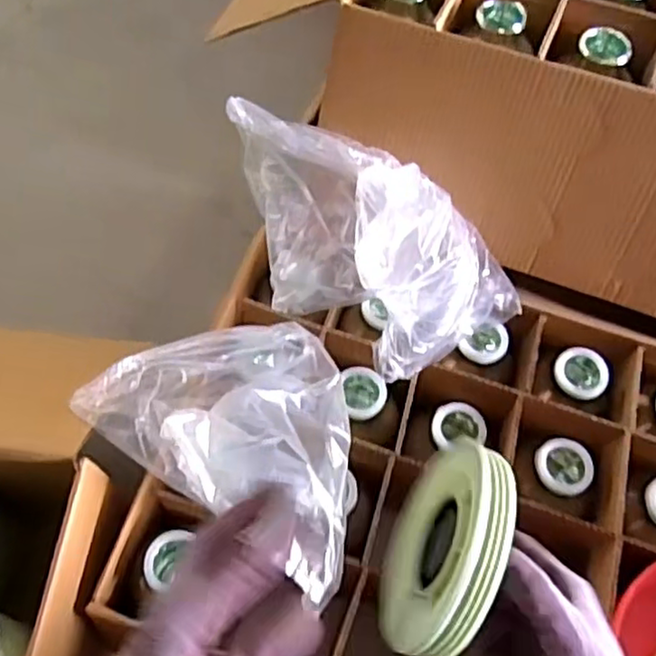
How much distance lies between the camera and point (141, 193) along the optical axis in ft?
3.789

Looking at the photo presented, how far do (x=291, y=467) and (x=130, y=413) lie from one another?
0.191 m

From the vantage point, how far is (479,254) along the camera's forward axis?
72.2 centimetres

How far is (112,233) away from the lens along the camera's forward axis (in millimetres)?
1108

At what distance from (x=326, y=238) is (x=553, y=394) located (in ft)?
1.029

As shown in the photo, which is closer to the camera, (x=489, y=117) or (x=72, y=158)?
(x=489, y=117)

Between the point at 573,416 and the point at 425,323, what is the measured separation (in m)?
0.198

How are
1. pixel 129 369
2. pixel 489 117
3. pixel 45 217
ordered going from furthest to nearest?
pixel 45 217
pixel 489 117
pixel 129 369

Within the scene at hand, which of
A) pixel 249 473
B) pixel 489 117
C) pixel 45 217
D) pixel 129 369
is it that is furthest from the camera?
pixel 45 217

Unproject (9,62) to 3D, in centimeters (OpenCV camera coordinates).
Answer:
(-55.2, -46.0, 115.7)

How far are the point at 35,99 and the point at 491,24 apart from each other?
2.632 ft

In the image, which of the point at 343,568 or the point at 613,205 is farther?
the point at 613,205

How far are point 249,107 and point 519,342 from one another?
1.361ft

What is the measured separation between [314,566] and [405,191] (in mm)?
381

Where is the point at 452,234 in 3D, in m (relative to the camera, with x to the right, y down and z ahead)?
(0.122, -0.092, 0.655)

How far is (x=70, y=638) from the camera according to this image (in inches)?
22.19

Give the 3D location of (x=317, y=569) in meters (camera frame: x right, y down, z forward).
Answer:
(-0.009, 0.205, 0.566)

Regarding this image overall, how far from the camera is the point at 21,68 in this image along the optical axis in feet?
3.801

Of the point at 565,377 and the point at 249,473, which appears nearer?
the point at 249,473

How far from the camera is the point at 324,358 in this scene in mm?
691

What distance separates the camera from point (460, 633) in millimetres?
351

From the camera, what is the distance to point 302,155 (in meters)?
0.758

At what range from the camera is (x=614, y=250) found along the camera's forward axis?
2.468 feet
